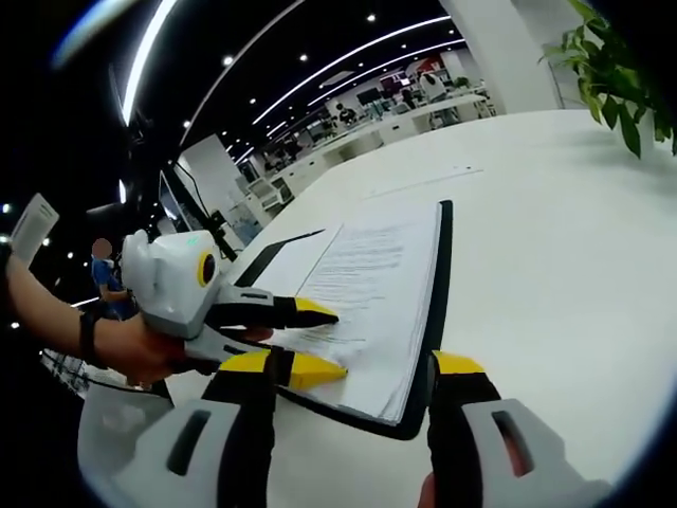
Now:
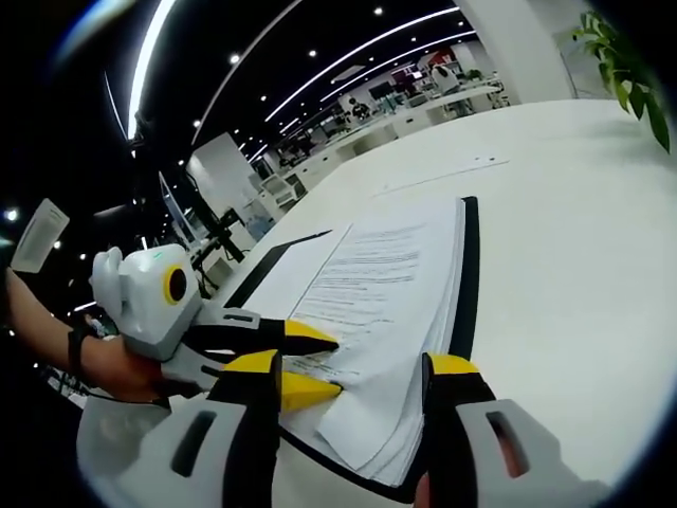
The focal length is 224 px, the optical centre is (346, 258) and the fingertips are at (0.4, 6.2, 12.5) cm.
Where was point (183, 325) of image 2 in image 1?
[207, 305]
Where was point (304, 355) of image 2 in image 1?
[309, 327]
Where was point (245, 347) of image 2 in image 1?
[260, 322]
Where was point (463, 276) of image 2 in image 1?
[439, 266]
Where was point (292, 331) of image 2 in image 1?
[302, 307]
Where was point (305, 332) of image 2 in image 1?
[312, 308]
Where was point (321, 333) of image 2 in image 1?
[324, 309]
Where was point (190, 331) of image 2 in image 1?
[212, 310]
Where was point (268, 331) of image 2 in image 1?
[281, 307]
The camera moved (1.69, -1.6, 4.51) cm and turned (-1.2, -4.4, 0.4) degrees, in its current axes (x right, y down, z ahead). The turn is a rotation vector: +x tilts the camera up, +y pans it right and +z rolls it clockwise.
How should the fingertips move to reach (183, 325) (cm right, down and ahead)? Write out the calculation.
In image 1: (207, 305)
Lens distortion: too large to triangulate
Estimated depth ≈ 13.1 cm
Right of the camera ≈ -12.3 cm
Down from the camera ≈ 5.0 cm
Offset = (right, down, depth) - fingertips = (-12.3, 5.0, 13.1) - (0.4, 6.2, 12.5) = (-12.7, -1.2, 0.6) cm
Between the fingers? no
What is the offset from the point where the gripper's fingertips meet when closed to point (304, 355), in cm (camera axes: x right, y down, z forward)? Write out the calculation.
In image 1: (309, 327)
Lens distortion: too large to triangulate
Estimated depth ≈ 18.4 cm
Right of the camera ≈ -3.8 cm
Down from the camera ≈ 8.6 cm
Offset = (right, down, depth) - fingertips = (-3.8, 8.6, 18.4) - (0.4, 6.2, 12.5) = (-4.2, 2.4, 5.9) cm
Between the fingers? no
